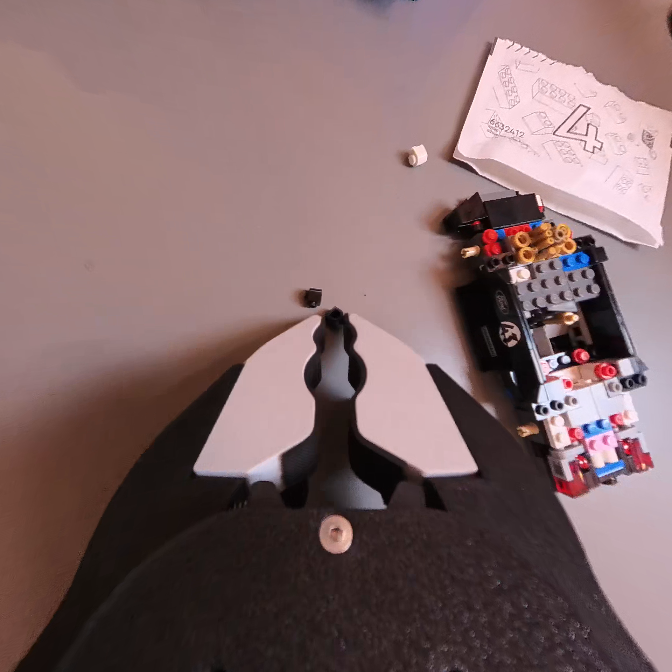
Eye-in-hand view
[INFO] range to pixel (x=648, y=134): 7.4 in
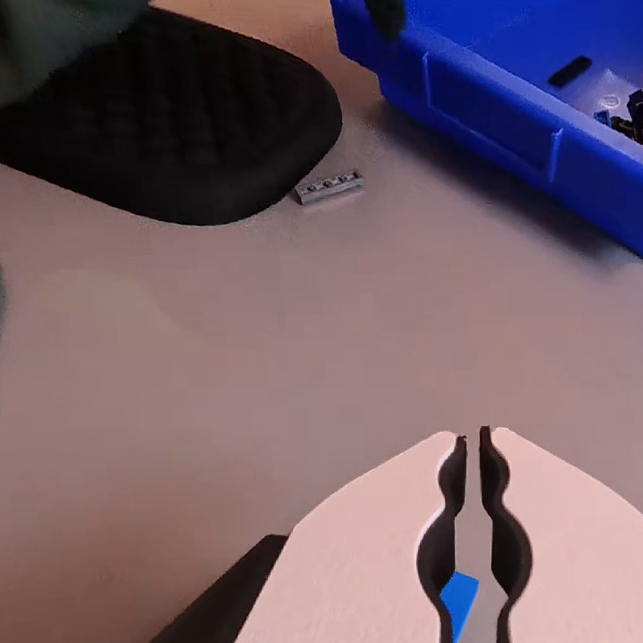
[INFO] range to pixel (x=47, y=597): 8.2 in
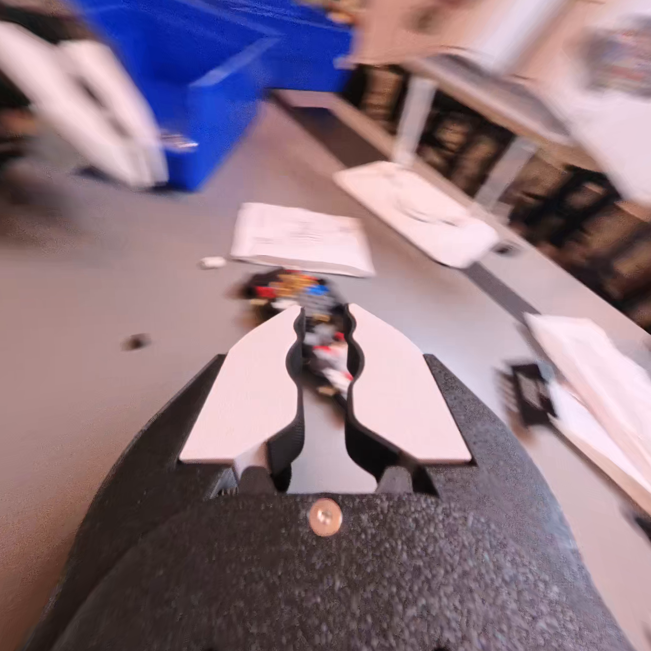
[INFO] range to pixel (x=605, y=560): 7.6 in
